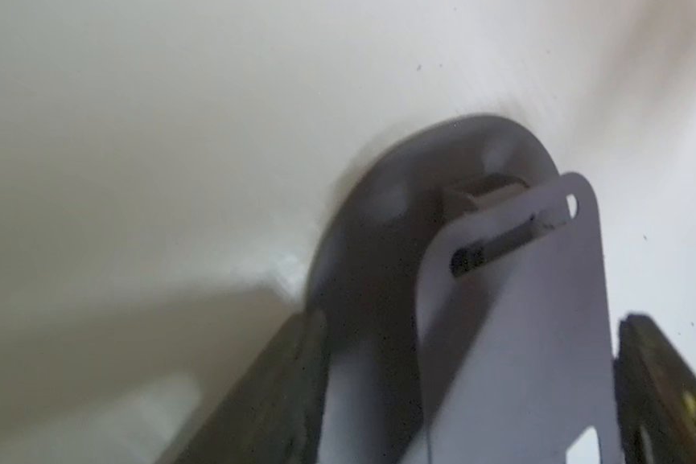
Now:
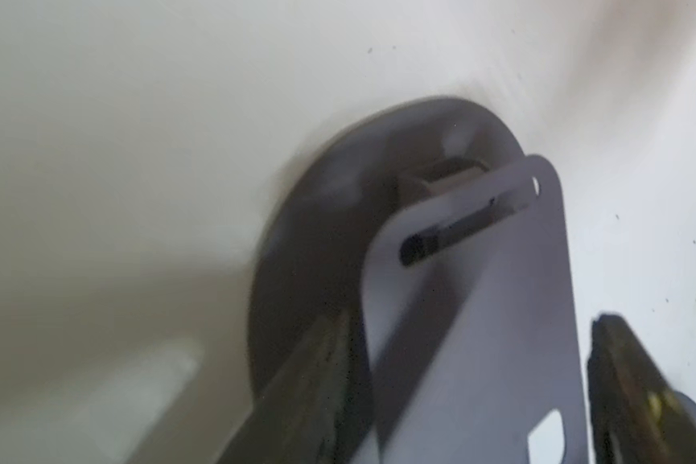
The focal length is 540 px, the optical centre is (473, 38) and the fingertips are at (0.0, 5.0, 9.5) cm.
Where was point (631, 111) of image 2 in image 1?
[657, 133]
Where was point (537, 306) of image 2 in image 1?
[573, 321]
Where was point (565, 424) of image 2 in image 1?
[600, 442]
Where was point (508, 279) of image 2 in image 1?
[544, 292]
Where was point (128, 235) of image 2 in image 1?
[158, 260]
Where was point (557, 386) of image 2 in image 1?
[592, 402]
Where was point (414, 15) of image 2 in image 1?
[458, 35]
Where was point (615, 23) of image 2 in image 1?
[641, 45]
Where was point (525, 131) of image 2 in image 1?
[558, 150]
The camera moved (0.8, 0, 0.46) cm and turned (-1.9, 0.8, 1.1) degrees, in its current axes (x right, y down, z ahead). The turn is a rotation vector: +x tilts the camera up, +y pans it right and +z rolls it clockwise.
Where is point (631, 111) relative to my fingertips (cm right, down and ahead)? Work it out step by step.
In image 1: (657, 133)
Lens distortion: small
With the camera's turn undone = (657, 133) rotated by (1.9, -0.8, -1.1) degrees = (649, 111)
Shift in x = 649 - 631 = 18 px
Pixels from centre = 649 - 473 = 176 px
Depth = (focal length * move right - pixels from centre * move ahead) / shift = (540 * 0.8 - 176 * 0.46) / 18 = (432 - 80.96) / 18 = 351.04 / 18 = 19.5 cm
Right of the camera = (x - centre x) * depth / focal length = (631 - 473) * 19.5 / 540 = 5.7 cm
Down from the camera = (y - centre y) * depth / focal length = (111 - 38) * 19.5 / 540 = 2.6 cm
Offset = (right, down, depth) - fingertips = (5.7, 2.6, 19.5) - (0.0, 5.0, 9.5) = (5.7, -2.4, 10.0) cm
Between the fingers? no
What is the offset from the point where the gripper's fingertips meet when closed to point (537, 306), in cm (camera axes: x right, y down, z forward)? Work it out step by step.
In image 1: (573, 321)
Lens distortion: small
With the camera's turn undone = (573, 321) rotated by (1.9, -0.8, -1.1) degrees = (569, 296)
Shift in x = 569 - 537 = 32 px
Pixels from centre = 569 - 473 = 96 px
Depth = (focal length * move right - pixels from centre * move ahead) / shift = (540 * 0.8 - 96 * 0.46) / 32 = (432 - 44.16) / 32 = 387.84 / 32 = 12.1 cm
Right of the camera ≈ 1.4 cm
Down from the camera ≈ 5.6 cm
Offset = (right, down, depth) - fingertips = (1.4, 5.6, 12.1) - (0.0, 5.0, 9.5) = (1.4, 0.6, 2.6) cm
Between the fingers? no
